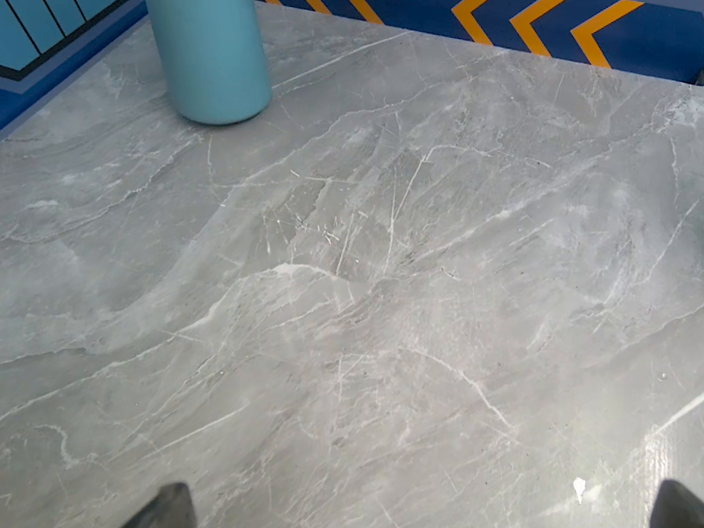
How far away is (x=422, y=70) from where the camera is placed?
1.798 ft

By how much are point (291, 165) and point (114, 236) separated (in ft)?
0.524

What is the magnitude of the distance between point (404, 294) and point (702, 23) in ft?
1.654

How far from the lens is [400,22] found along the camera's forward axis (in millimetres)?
672

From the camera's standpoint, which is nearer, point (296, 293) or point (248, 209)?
point (296, 293)

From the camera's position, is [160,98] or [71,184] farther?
[160,98]

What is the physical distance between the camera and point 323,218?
1.400ft

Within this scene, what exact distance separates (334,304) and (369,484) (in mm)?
126

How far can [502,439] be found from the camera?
1.007 ft

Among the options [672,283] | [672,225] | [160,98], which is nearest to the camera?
[672,283]

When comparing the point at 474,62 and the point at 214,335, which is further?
the point at 474,62

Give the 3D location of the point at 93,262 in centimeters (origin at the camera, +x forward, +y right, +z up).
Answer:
(42.1, -20.5, 0.2)

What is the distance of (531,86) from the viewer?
1.694ft

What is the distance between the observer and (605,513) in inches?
10.84

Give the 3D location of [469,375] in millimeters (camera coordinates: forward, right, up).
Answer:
(333, 86, -75)

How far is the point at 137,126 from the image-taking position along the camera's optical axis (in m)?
0.519

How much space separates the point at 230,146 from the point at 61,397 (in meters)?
0.247

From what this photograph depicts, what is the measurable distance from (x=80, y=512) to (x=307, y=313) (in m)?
0.172

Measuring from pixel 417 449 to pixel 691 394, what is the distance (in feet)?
0.656

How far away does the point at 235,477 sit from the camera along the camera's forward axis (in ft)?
1.034

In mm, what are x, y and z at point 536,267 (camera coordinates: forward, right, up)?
(377, 156, -3)

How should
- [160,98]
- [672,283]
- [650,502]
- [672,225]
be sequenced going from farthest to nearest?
[160,98] > [672,225] > [672,283] > [650,502]

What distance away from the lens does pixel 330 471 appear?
0.310 m
